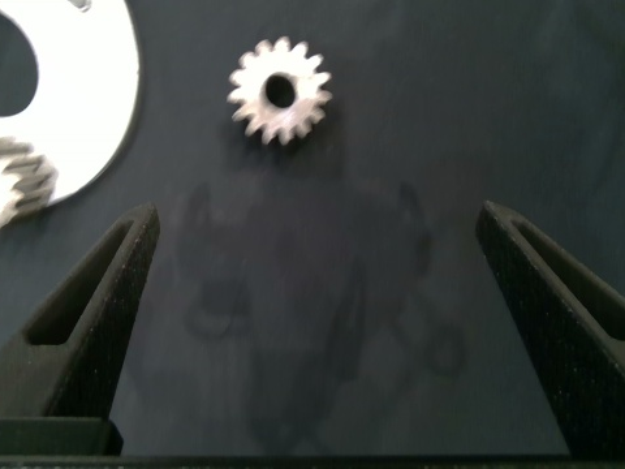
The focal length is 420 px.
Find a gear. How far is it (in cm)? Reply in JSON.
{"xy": [277, 86], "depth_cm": 19.8}
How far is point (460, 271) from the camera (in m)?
0.23
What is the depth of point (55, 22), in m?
0.19
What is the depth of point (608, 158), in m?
0.21
